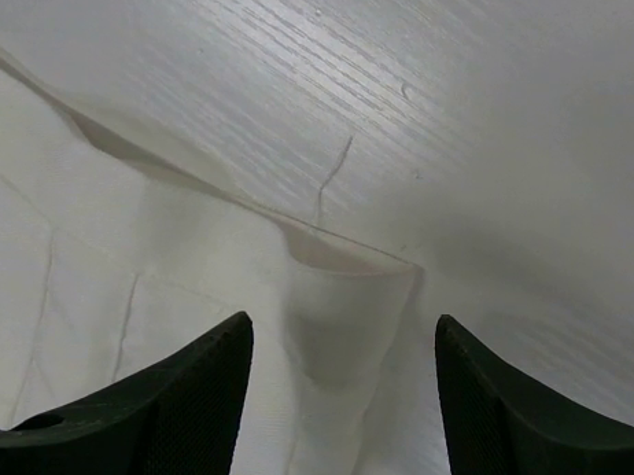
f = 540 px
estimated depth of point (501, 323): 0.16 meters
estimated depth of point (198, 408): 0.10 meters
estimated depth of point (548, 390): 0.09 meters
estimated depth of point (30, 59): 0.19 meters
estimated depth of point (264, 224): 0.18 meters
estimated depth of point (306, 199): 0.17 meters
